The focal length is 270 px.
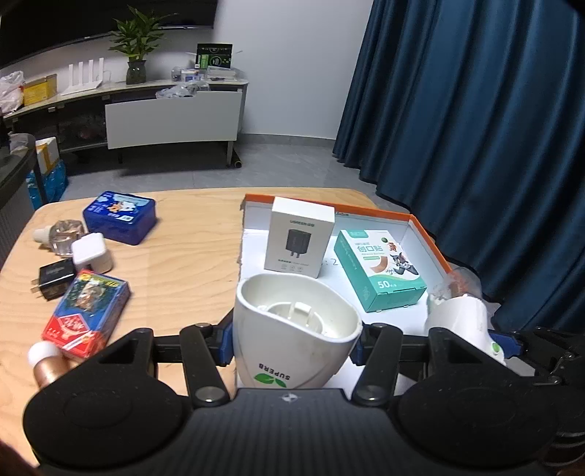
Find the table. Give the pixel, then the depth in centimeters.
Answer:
(182,263), 27.8 centimeters

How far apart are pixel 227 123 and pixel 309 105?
29.55 inches

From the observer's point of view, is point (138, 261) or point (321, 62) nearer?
point (138, 261)

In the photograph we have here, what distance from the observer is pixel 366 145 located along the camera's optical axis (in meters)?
1.56

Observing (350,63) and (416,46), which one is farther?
(350,63)

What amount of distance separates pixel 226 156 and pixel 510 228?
4.795 feet

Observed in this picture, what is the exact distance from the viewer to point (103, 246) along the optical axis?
0.770ft

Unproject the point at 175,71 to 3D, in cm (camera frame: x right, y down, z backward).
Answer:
(-57.1, -87.9, -104.3)

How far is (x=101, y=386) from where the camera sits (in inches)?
2.03

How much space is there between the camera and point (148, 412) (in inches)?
1.85

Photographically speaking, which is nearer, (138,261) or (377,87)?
(138,261)

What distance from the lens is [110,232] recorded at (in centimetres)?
27.4

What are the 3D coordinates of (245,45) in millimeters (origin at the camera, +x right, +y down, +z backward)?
(-265, -1175, -1225)

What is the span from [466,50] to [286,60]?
3.384ft

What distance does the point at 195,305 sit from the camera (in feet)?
0.79

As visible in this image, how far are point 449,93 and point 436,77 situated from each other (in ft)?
0.35

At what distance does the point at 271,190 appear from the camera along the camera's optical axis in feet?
1.42

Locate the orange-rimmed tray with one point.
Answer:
(418, 243)

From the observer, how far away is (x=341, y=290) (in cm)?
28.3
